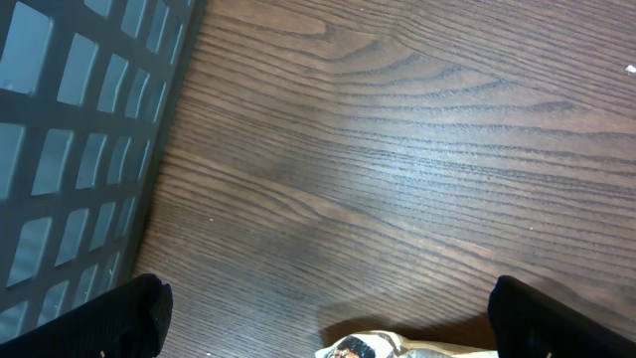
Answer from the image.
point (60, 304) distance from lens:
15.4cm
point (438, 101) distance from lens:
23.5cm
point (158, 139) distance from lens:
22.7cm
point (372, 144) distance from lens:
23.8cm
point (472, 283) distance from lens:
23.7cm
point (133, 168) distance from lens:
18.8cm
